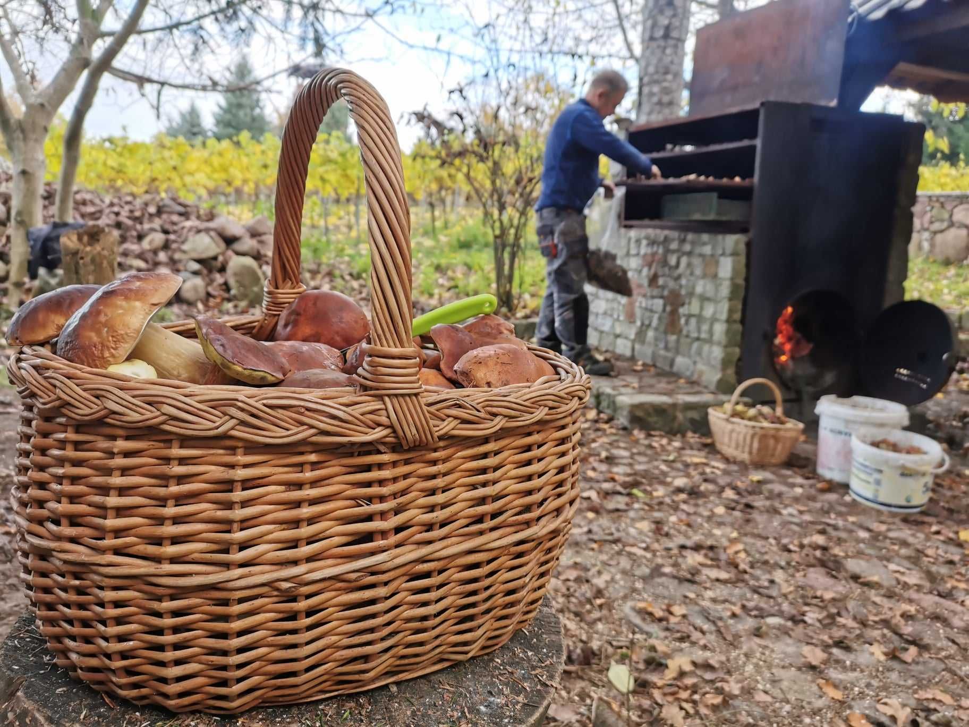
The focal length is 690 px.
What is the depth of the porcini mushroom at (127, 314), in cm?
98.3
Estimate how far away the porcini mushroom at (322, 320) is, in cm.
137.5
